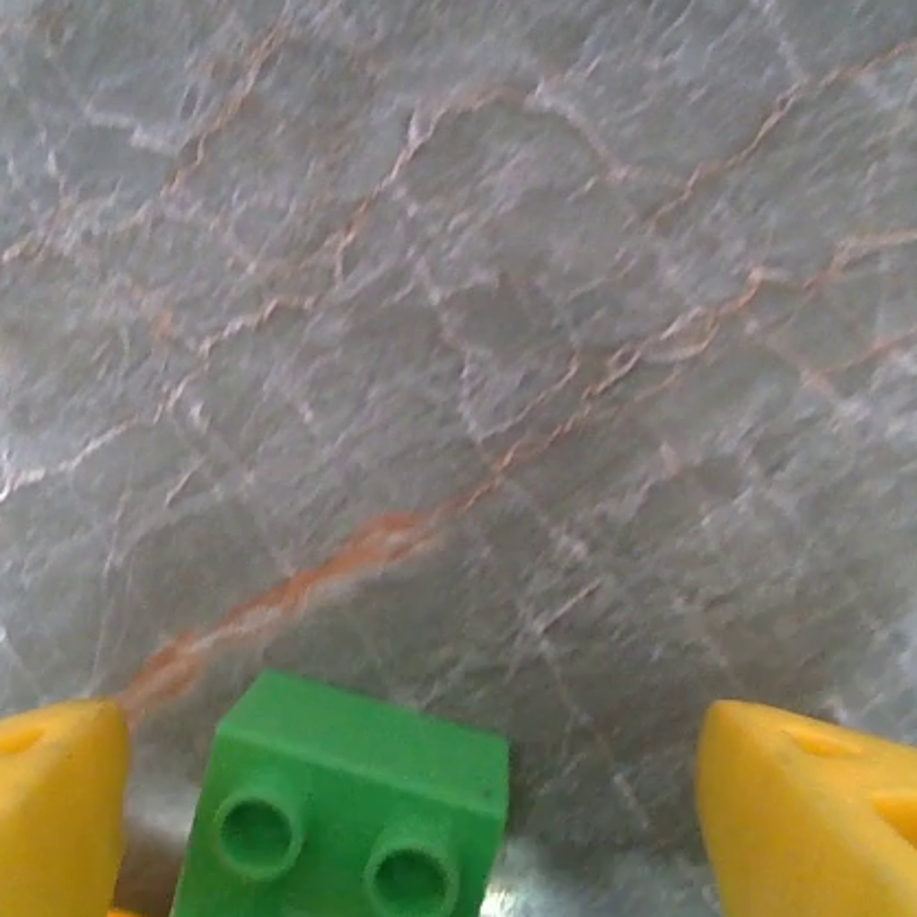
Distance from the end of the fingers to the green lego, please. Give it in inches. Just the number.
0.5
